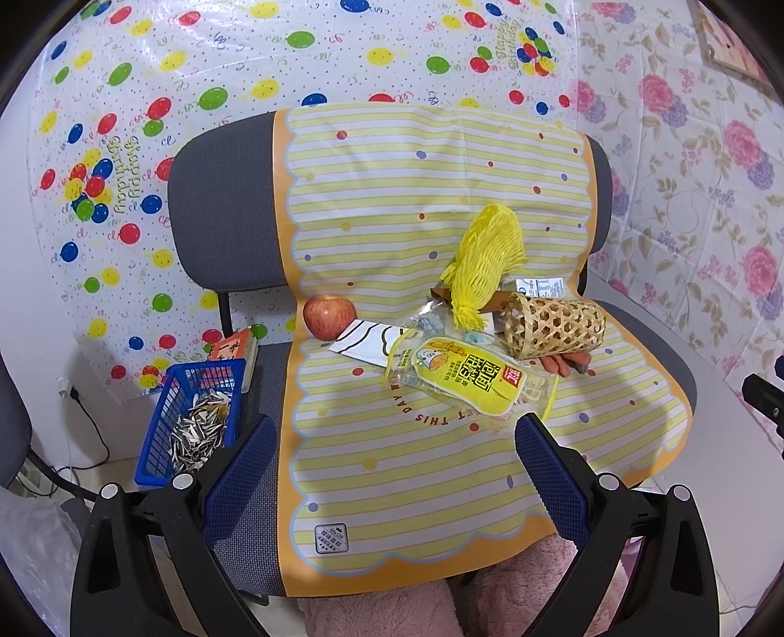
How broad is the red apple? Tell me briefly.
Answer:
Something like 0.071 m.
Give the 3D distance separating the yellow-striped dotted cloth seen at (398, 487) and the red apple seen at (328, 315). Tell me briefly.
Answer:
That's roughly 0.261 m.
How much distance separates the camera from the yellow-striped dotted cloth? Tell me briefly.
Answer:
The camera is 0.255 m from the yellow-striped dotted cloth.
